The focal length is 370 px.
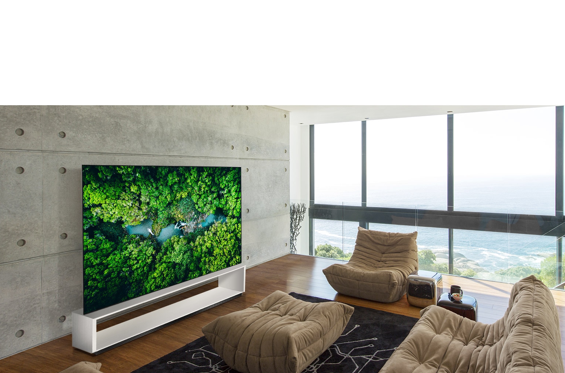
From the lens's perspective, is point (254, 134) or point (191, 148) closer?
point (191, 148)

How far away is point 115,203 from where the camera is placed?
3.35 meters

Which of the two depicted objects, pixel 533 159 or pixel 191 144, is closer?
pixel 191 144

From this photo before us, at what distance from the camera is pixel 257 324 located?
2895 mm

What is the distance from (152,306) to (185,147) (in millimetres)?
1872

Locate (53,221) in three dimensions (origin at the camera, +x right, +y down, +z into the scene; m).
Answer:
(-2.00, 0.30, 3.26)

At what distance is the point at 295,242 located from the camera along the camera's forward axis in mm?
6737

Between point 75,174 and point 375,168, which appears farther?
point 375,168

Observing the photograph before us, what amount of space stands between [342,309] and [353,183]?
5309mm

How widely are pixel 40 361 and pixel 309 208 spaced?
4498mm

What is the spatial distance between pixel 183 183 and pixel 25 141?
148 cm

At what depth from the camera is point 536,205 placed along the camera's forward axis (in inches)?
260

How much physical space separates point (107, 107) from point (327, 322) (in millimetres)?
2962

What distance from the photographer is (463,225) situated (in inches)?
211

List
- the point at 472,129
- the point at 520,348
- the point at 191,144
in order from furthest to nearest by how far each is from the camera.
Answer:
the point at 472,129
the point at 191,144
the point at 520,348

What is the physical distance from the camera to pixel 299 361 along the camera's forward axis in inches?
104

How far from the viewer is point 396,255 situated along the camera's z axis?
472cm

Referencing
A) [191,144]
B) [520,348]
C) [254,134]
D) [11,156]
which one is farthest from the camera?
[254,134]

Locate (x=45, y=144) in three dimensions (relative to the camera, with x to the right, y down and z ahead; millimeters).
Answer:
(-2012, -361, 3162)

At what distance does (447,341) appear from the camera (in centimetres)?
262

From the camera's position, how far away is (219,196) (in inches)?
178

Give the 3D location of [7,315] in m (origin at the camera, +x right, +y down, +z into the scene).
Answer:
(-2.18, 1.02, 2.95)

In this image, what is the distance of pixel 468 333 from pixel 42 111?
383cm
